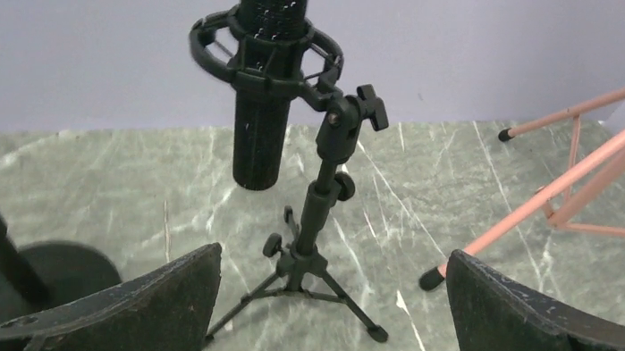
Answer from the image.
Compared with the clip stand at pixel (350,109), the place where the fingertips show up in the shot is lower.
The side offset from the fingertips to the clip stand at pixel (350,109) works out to 0.6 cm to the right.
